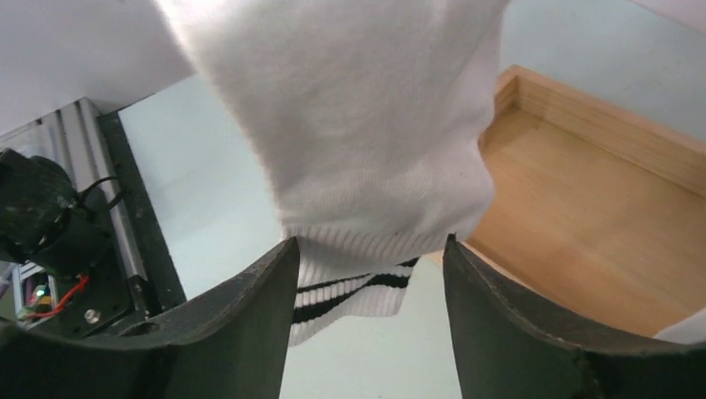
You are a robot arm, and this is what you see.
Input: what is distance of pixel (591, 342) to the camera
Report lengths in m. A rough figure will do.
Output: about 0.06 meters
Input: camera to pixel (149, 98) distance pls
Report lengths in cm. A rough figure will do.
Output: about 64 centimeters
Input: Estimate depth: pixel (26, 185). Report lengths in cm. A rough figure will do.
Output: about 38 centimeters
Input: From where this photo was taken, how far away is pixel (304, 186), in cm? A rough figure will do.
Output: about 13 centimeters
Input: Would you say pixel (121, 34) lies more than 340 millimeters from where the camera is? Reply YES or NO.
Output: YES
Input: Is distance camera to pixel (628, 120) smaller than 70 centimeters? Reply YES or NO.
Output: YES
